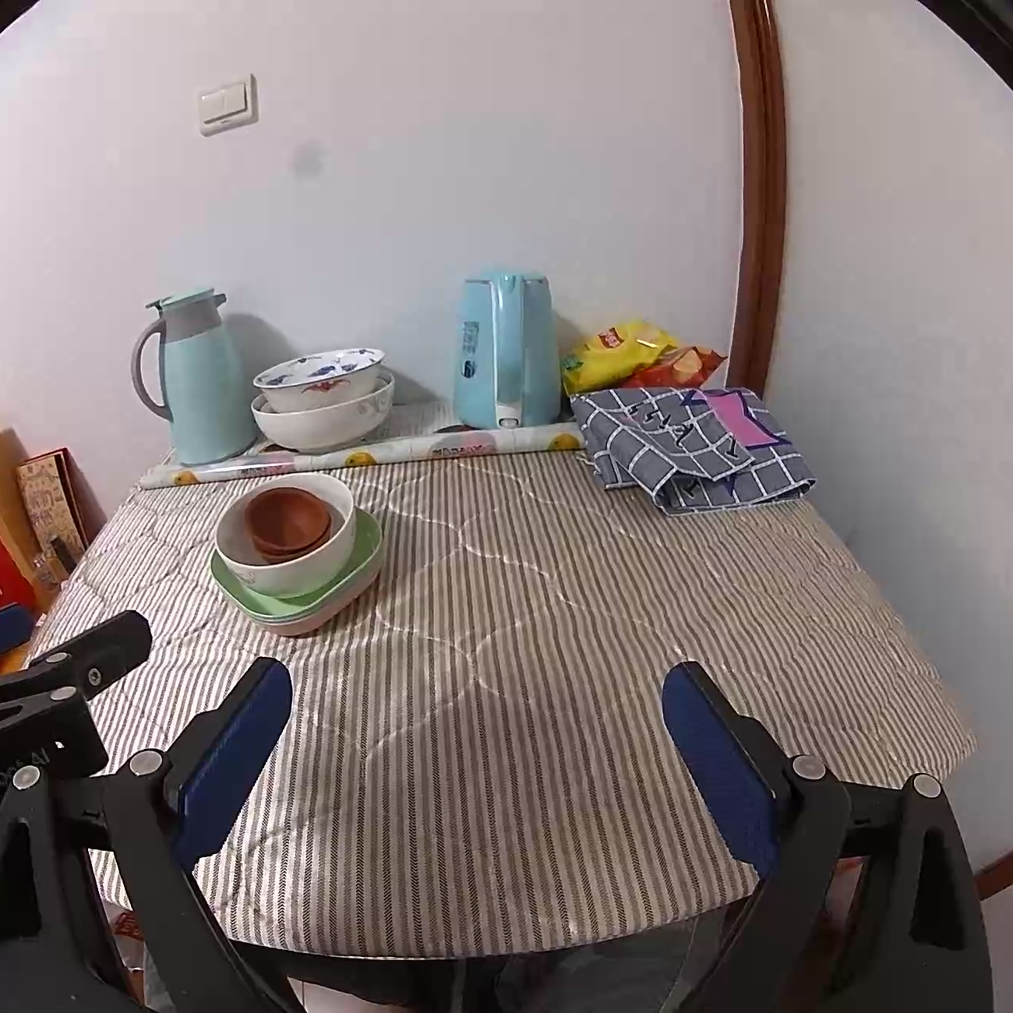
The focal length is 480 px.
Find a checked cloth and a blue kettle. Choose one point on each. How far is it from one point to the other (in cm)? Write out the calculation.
Checked cloth: pixel (695, 445), depth ≈ 51.2 cm
Blue kettle: pixel (508, 351), depth ≈ 49.2 cm
Gap in the image plane ≈ 23.9 cm
Depth gap = 51.2 − 49.2 = 2.0 cm
Distance = √(gap in the image plane² + depth gap²) = √(23.9² + 2.0²) = 24.0 cm
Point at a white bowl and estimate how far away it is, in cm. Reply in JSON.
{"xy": [305, 566], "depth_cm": 33.3}
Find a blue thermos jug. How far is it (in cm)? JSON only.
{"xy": [200, 379], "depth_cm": 53.4}
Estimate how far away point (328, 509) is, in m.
0.40
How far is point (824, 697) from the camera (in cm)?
28.5
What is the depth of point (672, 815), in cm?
23.8
